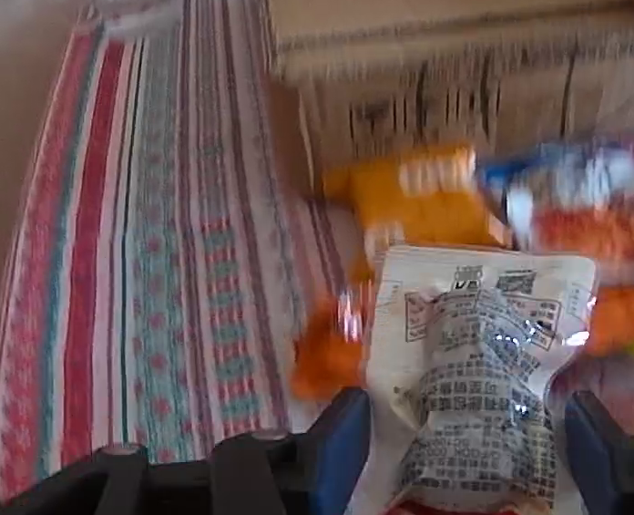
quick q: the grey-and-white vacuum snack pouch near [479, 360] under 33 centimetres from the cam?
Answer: Yes
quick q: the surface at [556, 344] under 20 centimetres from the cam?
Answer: Yes
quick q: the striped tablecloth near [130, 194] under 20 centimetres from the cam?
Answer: No
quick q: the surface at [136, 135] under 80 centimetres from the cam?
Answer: Yes
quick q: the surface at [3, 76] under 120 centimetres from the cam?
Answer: Yes
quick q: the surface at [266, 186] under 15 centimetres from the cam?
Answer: No
